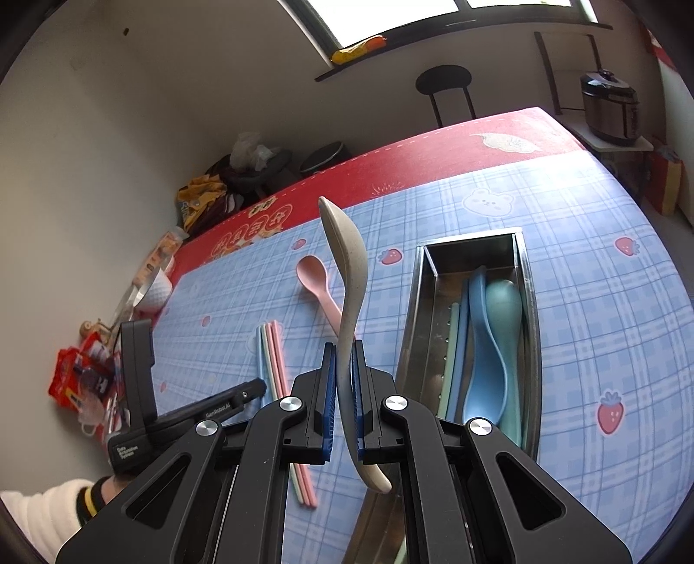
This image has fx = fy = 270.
Q1. Tell me if point x=546, y=403 is farther away than point x=351, y=101. Answer yes or no.
A1. No

Q2. i need the depth for point x=140, y=202
A2. Approx. 931 mm

Q3. How do point x=398, y=216 and point x=494, y=321 compare, which is closer to the camera?
A3. Point x=494, y=321

Q4. Of the two, point x=436, y=264 and point x=142, y=270, which is closest to the camera?
A4. Point x=436, y=264

